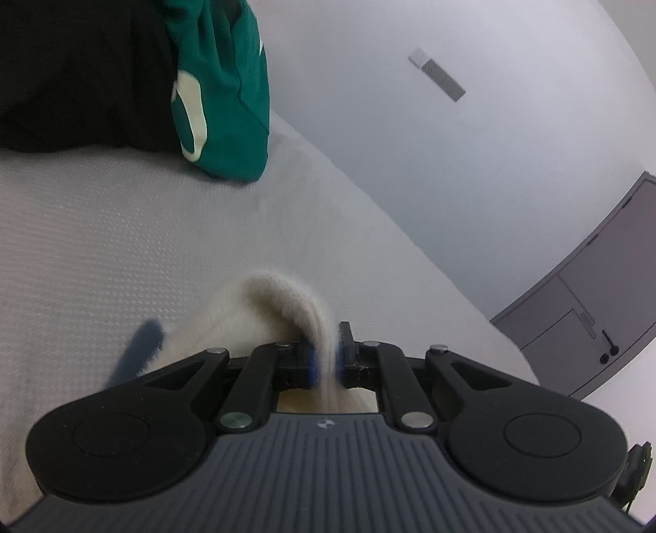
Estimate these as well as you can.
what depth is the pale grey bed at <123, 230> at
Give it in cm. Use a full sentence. The pale grey bed at <123, 230> is at a depth of 23.4 centimetres.
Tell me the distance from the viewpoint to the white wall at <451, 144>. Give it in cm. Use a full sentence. The z-distance from the camera to the white wall at <451, 144> is 140.0 centimetres.
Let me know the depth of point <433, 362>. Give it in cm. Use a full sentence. From where the picture was taken, point <433, 362> is about 8.6 centimetres away.
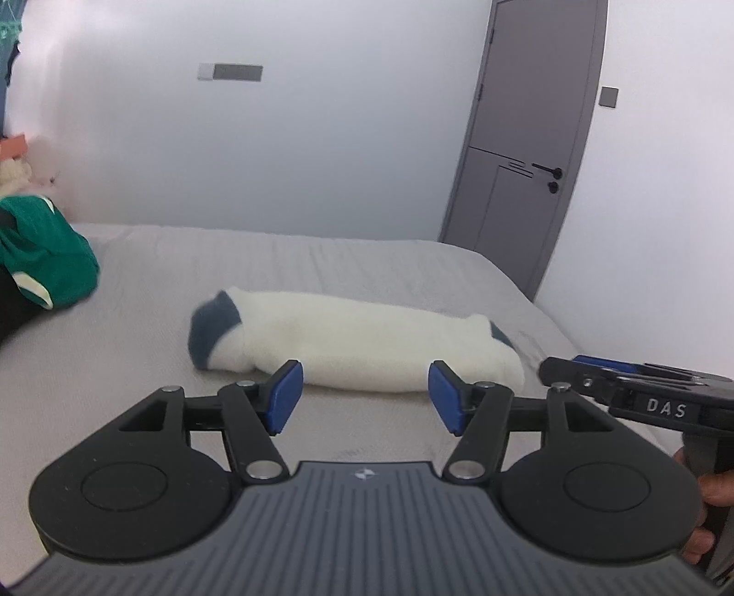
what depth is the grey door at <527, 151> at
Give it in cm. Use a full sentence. The grey door at <527, 151> is at a depth of 133.4 centimetres.
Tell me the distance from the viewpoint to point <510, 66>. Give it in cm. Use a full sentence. The z-distance from the camera to point <510, 66> is 137.5 centimetres.
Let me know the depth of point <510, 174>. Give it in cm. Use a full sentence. From where the picture was taken, point <510, 174> is about 143.7 centimetres away.
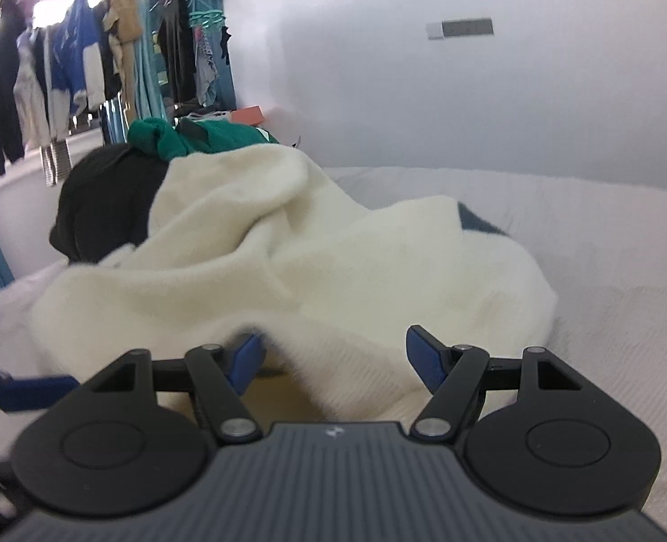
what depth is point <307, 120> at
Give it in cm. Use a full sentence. Point <307, 120> is at a depth of 196.0 centimetres.
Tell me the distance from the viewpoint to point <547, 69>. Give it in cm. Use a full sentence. The z-distance from the camera to point <547, 69> is 107.1 centimetres.
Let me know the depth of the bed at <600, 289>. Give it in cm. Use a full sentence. From where the picture was taken, the bed at <600, 289> is about 25.9 centimetres away.
